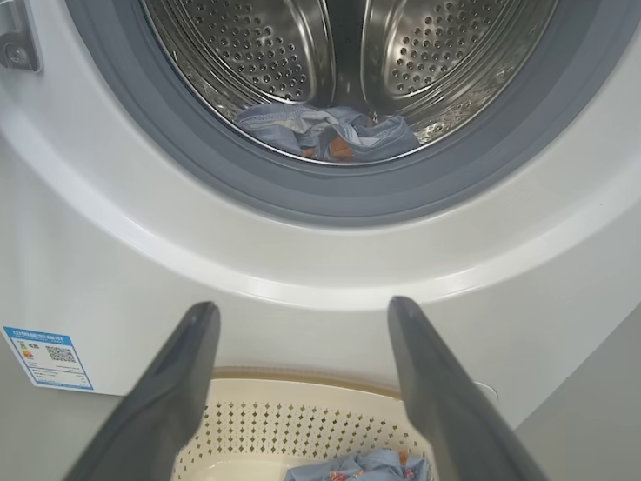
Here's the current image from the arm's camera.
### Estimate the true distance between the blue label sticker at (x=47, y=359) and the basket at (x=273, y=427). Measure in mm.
239mm

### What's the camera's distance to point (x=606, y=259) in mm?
319mm

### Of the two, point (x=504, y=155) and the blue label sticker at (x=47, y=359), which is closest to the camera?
point (x=504, y=155)

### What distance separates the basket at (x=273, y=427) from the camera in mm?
433mm

